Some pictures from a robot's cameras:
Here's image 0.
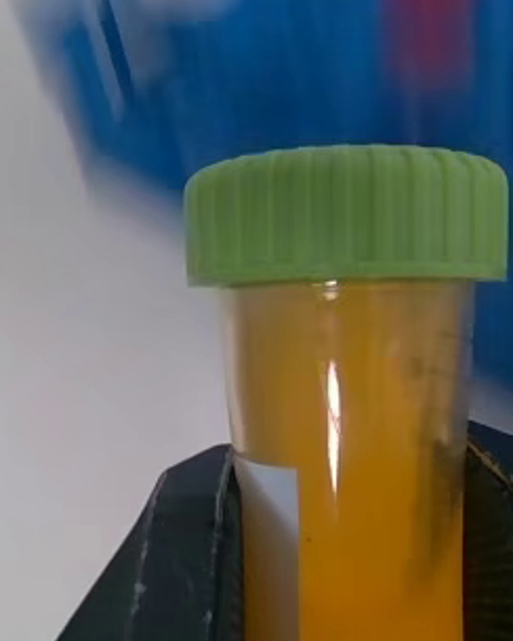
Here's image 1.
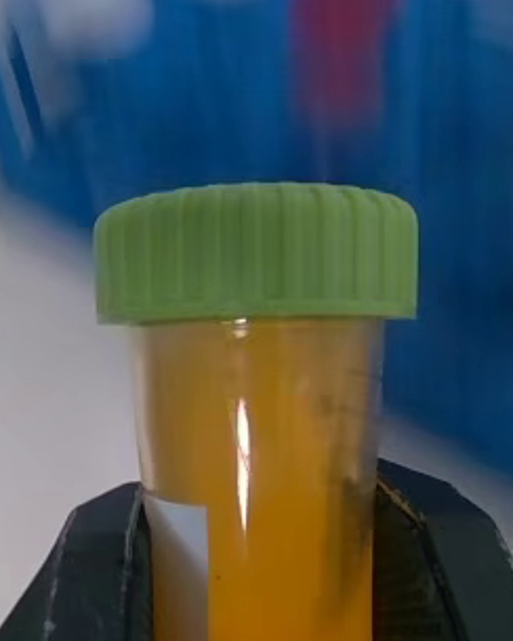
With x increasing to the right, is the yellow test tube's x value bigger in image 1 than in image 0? no
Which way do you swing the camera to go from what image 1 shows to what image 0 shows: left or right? left
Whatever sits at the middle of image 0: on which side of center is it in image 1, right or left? left
